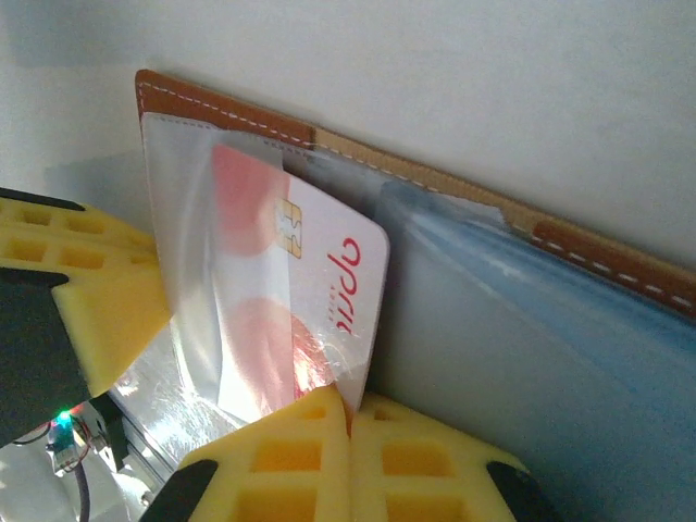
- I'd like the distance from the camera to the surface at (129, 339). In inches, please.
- 4.5in
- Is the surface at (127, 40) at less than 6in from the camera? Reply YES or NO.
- YES
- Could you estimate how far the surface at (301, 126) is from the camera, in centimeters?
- 8.2cm
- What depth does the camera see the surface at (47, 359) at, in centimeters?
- 10.2cm
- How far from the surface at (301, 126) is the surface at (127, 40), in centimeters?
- 6.5cm
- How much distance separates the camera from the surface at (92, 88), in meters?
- 0.132m
